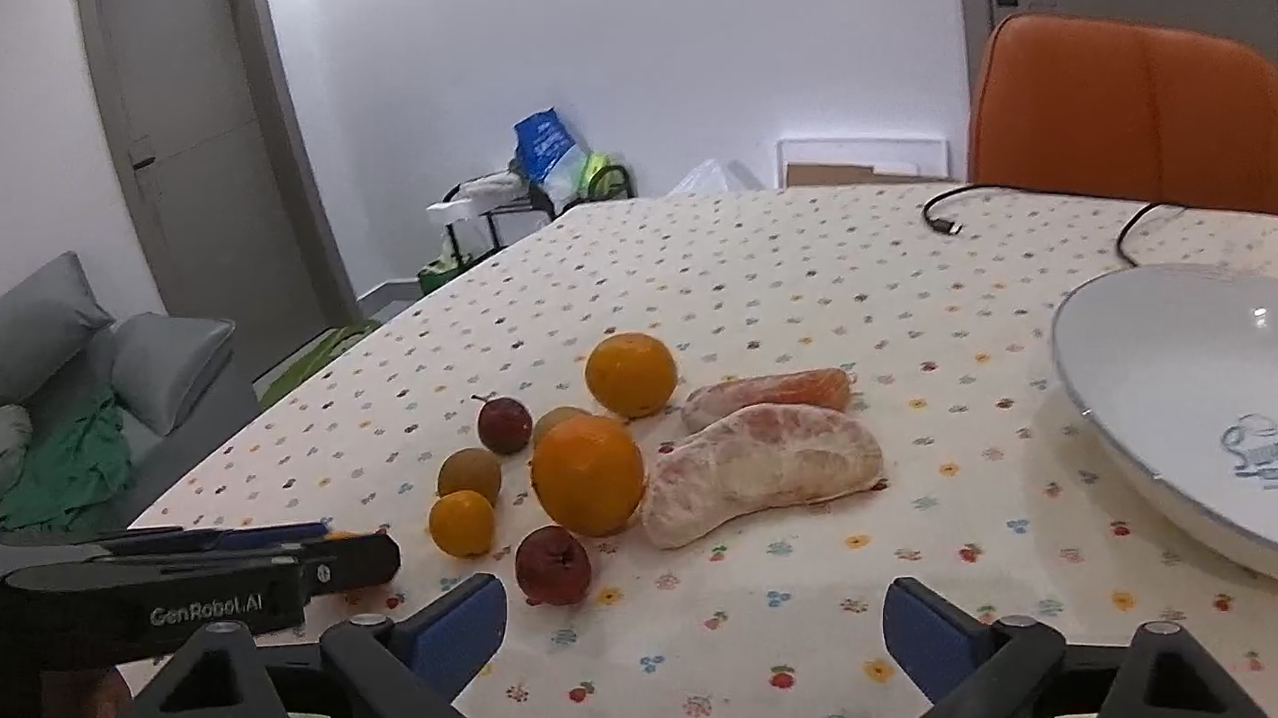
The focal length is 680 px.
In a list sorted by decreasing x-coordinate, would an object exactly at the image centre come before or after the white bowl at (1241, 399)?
after
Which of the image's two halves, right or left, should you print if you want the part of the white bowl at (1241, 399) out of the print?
left
